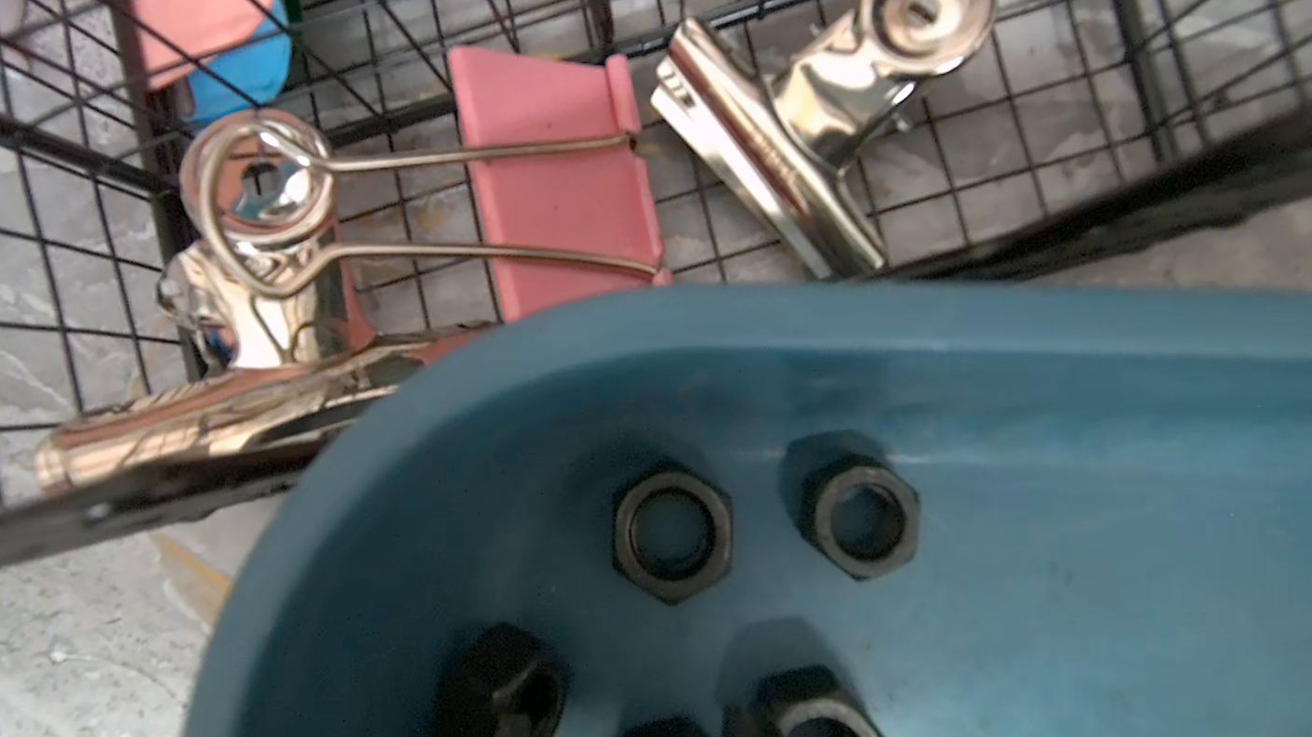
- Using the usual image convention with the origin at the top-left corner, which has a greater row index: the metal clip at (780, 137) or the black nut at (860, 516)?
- The black nut
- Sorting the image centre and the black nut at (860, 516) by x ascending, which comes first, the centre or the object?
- The centre
